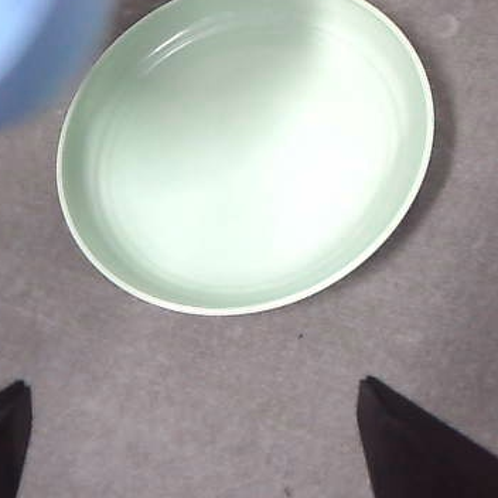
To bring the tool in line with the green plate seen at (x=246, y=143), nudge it right.
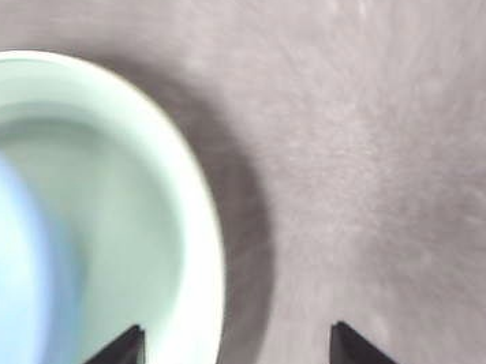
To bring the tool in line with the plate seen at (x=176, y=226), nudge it left.
